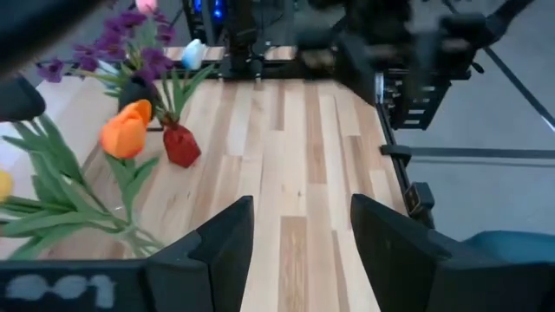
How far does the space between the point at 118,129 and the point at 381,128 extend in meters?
0.58

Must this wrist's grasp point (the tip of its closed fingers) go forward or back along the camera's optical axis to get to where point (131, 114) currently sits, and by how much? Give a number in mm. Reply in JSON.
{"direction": "forward", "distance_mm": 124}

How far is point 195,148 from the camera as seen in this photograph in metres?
0.59

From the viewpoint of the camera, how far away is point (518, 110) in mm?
2008

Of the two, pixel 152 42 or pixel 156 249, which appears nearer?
pixel 152 42

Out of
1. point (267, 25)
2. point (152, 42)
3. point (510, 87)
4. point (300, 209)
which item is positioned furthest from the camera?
point (510, 87)

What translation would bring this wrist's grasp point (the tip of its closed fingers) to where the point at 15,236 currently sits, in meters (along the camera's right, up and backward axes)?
(-0.224, -0.044, -0.116)

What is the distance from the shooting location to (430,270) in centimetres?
6.0

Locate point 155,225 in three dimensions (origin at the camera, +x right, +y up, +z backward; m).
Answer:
(-0.223, -0.121, -0.504)

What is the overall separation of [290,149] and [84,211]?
41.6 cm

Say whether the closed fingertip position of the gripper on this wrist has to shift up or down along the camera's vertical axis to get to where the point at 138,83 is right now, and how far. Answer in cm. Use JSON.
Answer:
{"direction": "up", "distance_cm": 11.7}

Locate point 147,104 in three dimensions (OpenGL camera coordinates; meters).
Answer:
(-0.116, 0.048, -0.246)

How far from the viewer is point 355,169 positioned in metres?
0.58

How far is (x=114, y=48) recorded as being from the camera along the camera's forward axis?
0.32m

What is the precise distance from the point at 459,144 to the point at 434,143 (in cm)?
16.0

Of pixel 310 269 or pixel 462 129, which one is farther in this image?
pixel 462 129

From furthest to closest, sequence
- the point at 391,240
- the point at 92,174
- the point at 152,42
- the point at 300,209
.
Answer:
the point at 92,174
the point at 300,209
the point at 152,42
the point at 391,240

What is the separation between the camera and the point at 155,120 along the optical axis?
692 mm

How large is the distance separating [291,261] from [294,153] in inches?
9.31

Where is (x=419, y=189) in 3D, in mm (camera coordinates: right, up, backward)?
(242, -53, -484)

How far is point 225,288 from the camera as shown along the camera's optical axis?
0.220 feet

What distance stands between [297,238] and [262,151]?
217mm

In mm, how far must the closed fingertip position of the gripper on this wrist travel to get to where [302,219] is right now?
411

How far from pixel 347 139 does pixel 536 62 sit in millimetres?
2806

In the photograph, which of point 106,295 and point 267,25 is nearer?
point 106,295

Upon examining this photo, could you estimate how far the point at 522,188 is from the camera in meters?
1.56

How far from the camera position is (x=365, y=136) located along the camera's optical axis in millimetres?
649
